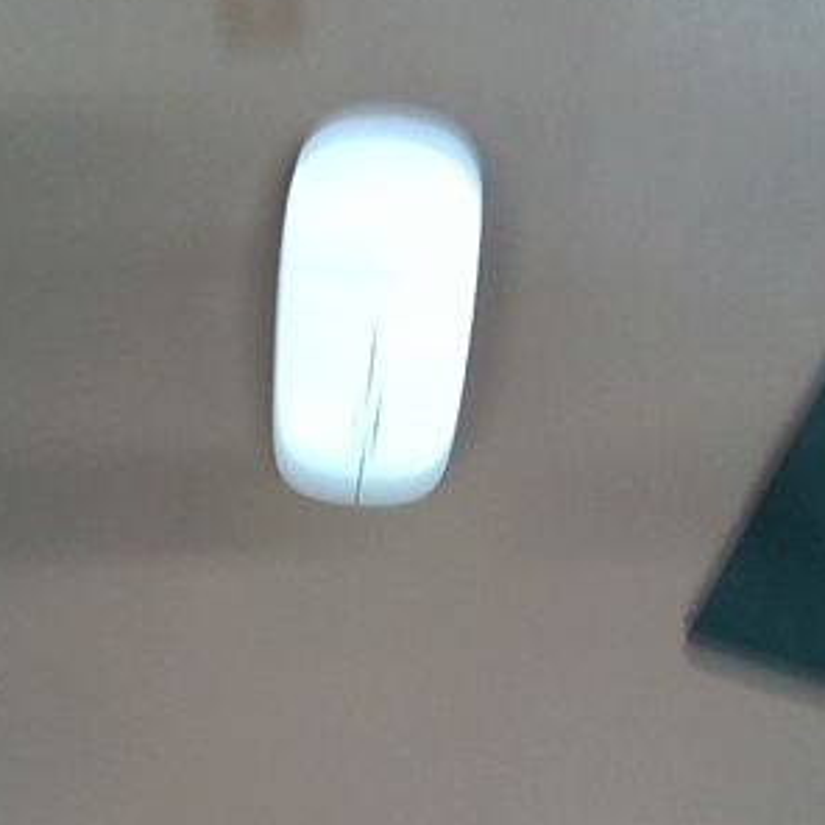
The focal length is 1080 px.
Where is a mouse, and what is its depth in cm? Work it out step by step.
Pixel: (377, 280)
Edge pixels: (355, 502), (395, 103)
Apparent size = sqrt((395 - 355)^2 + (502 - 103)^2) = 401 px
True size: about 12.5 cm
Depth = focal length * true size / apparent size = 1080 * 12.5 / 401 = 33.7 cm
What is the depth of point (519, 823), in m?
0.423
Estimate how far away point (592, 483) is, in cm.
36.6
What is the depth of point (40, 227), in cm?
32.9
